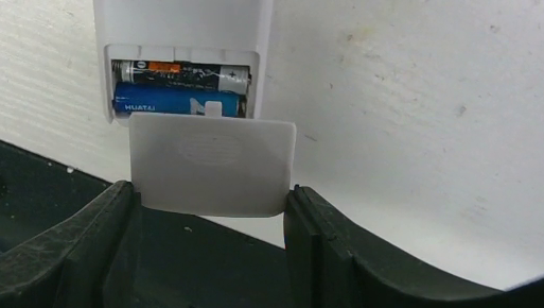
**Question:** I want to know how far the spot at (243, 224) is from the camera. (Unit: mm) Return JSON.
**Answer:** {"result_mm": 206}

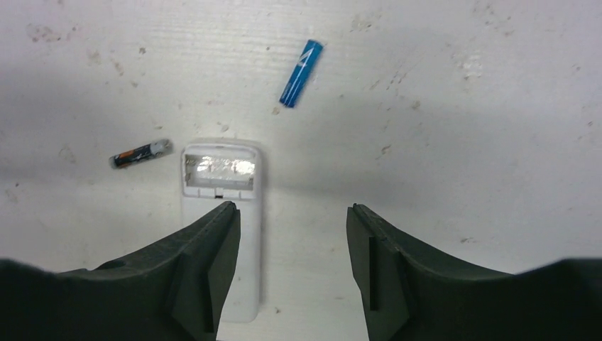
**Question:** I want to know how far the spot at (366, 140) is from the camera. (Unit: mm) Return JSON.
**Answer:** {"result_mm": 206}

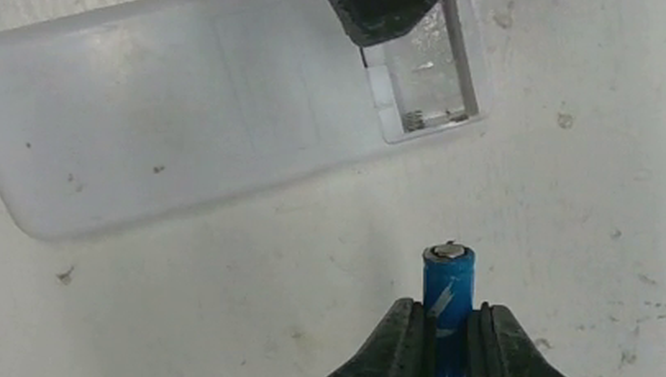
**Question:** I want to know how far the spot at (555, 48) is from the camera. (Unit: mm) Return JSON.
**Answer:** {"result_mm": 211}

